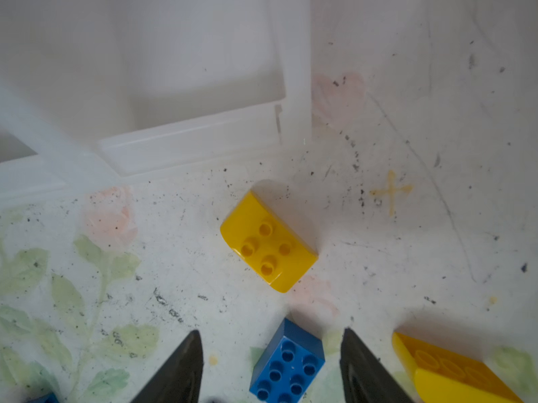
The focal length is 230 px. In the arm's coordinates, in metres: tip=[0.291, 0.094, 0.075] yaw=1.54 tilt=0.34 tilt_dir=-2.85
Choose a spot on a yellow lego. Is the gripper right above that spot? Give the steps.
Yellow lego: at (256, 234)
Spot straight below the gripper: (281, 284)
Offset right in the picture ~ -0.016 m
Offset up in the picture ~ 0.031 m
Picture right, in the arm's axes = (cos(yaw), sin(yaw)) = (cos(1.54), sin(1.54)) = (0.031, 1.000)
Picture up, in the arm's axes = (-sin(yaw), cos(yaw)) = (-1.000, 0.031)
Move = offset right * picture right + offset up * picture up = -0.016 * (0.031, 1.000) + 0.031 * (-1.000, 0.031) = (-0.031, -0.015) m
New position = tip + move = (0.291, 0.094) + (-0.031, -0.015) = (0.260, 0.079) m
Length of the move = sqrt((-0.031)**2 + (-0.015)**2) = 0.034 m
Lined up (within 0.02 m)? 0.034 >= 0.02, so no
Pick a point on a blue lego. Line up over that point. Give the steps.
Blue lego: at (289, 364)
Spot straight below the gripper: (281, 284)
Offset right in the picture ~ 0.007 m
Offset up in the picture ~ -0.050 m
Picture right, in the arm's axes = (cos(yaw), sin(yaw)) = (cos(1.54), sin(1.54)) = (0.031, 1.000)
Picture up, in the arm's axes = (-sin(yaw), cos(yaw)) = (-1.000, 0.031)
Move = offset right * picture right + offset up * picture up = 0.007 * (0.031, 1.000) + (-0.050) * (-1.000, 0.031) = (0.050, 0.005) m
New position = tip + move = (0.291, 0.094) + (0.050, 0.005) = (0.341, 0.099) m
Length of the move = sqrt(0.050**2 + 0.005**2) = 0.050 m
Lined up to begin with (within 0.02 m)? 0.050 >= 0.02, so no
